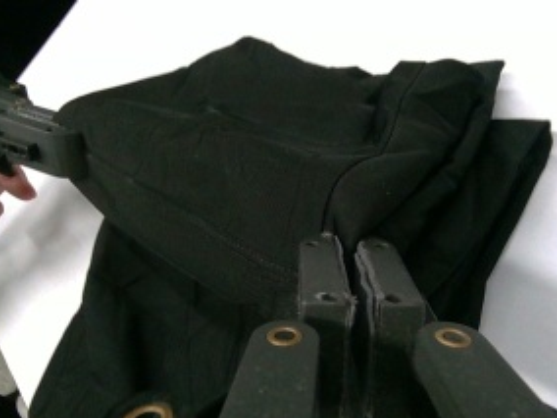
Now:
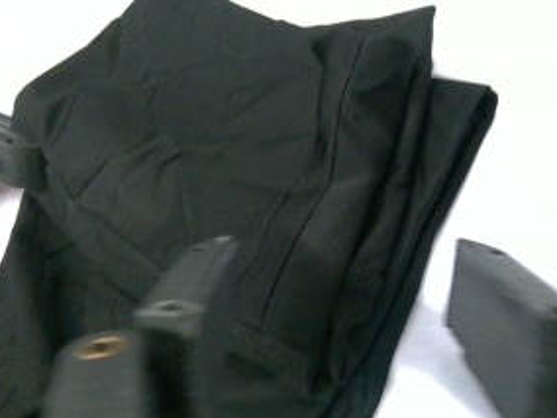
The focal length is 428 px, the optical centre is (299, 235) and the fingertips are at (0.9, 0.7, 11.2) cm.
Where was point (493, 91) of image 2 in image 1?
[551, 130]
